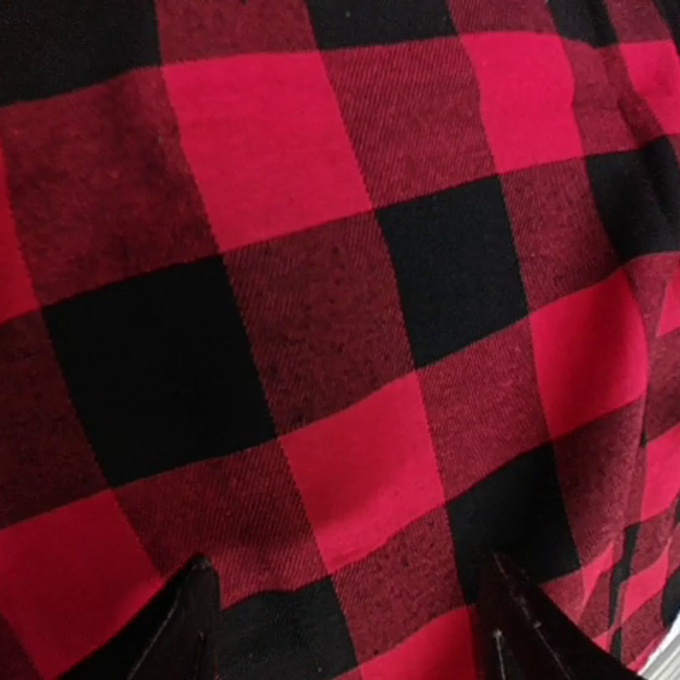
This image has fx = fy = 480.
* **TCP vertical move in camera frame for the flannel:** Up
* **the flannel lateral offset from jaws:** 0.9 centimeters left
* **TCP to the flannel along tool axis:** 3.2 centimeters
